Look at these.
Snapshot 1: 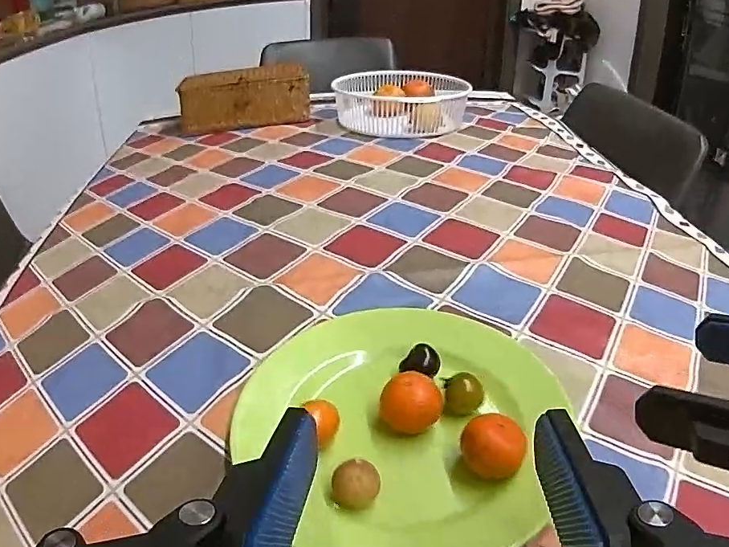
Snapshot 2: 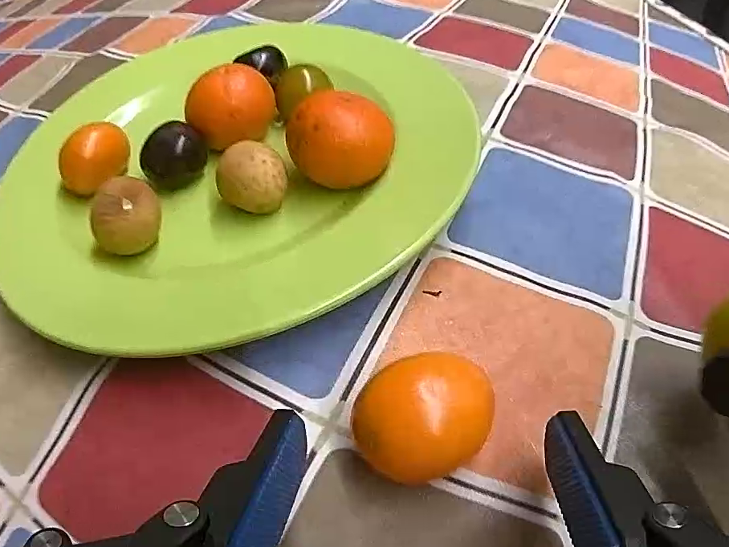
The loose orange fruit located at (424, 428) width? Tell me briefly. About 0.037 metres, judging by the image.
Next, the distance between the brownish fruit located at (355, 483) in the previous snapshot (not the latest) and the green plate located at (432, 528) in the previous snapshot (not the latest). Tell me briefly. approx 0.049 metres
